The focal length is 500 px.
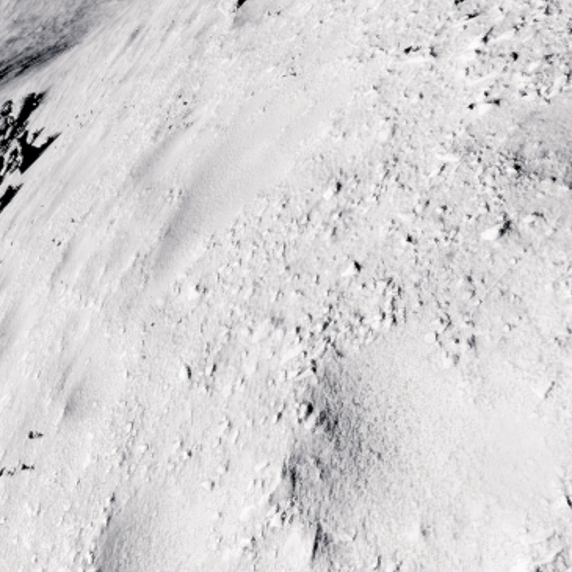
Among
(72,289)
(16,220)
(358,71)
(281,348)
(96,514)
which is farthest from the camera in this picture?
(16,220)

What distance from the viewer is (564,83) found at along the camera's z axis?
2092mm

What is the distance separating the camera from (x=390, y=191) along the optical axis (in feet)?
7.56

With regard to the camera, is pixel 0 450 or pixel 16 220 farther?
pixel 16 220

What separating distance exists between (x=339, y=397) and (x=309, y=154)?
5.61 feet

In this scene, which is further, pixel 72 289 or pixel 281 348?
pixel 72 289

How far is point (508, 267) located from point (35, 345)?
3.89 m

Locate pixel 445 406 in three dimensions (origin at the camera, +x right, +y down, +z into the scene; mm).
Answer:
(449, 355, 1455)

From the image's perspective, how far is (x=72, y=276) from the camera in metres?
4.49

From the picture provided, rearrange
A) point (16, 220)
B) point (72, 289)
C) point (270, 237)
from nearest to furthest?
point (270, 237) < point (72, 289) < point (16, 220)

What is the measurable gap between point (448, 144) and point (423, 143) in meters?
0.14

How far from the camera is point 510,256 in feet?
5.56

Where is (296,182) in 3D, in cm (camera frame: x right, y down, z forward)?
(4, -54, 289)

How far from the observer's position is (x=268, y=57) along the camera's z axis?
465 centimetres

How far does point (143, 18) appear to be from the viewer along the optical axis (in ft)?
42.9

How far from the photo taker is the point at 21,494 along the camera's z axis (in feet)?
9.32

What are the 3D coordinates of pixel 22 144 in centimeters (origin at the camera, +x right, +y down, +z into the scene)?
(-566, -294, 1076)

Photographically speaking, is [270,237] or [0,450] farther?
[0,450]

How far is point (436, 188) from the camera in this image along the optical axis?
2.13 metres

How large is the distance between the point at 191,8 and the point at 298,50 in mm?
5578

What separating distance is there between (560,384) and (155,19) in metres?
11.9

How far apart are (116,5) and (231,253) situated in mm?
61856

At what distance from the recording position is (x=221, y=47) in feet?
19.5
